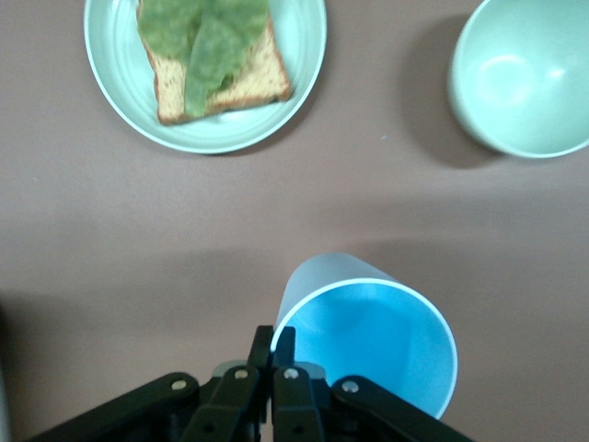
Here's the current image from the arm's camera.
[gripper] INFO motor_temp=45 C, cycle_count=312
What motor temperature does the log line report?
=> 45 C
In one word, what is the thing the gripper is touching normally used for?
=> Drinking
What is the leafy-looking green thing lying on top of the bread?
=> A lettuce-like leaf
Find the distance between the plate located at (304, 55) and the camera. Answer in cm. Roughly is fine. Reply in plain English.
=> Roughly 31 cm.
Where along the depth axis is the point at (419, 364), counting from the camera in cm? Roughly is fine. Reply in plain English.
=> I'd say 17 cm.
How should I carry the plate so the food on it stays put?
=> Keep it level and move it slowly so the bread and leaf don't slide off.
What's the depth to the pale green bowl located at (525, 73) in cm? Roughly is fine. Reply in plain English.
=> I'd estimate 31 cm.
